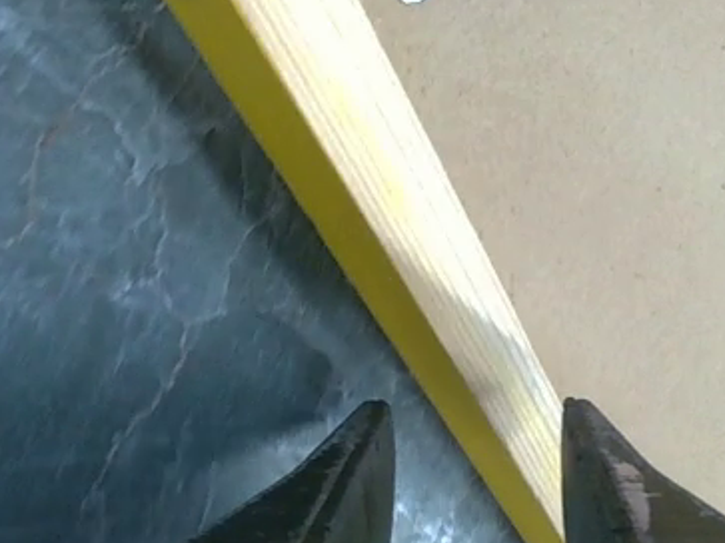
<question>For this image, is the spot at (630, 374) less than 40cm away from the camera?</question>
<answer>Yes.</answer>
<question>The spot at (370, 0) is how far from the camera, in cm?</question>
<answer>12.1cm or so.</answer>
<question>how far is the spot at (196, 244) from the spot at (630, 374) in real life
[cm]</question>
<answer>Best guess: 10.4cm.</answer>
